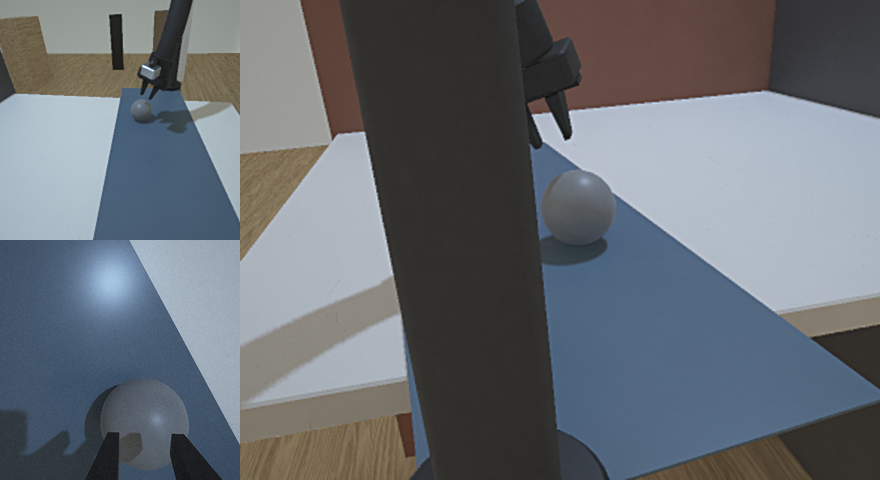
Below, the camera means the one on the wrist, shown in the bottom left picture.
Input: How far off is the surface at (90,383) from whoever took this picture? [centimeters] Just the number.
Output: 17.3
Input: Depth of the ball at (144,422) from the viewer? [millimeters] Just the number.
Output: 121
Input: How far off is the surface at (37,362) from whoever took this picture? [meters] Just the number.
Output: 0.160
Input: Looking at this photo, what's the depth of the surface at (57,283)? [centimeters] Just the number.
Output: 16.0
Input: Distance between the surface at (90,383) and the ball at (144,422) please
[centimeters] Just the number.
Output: 6.9
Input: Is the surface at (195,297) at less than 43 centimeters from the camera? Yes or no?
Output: yes
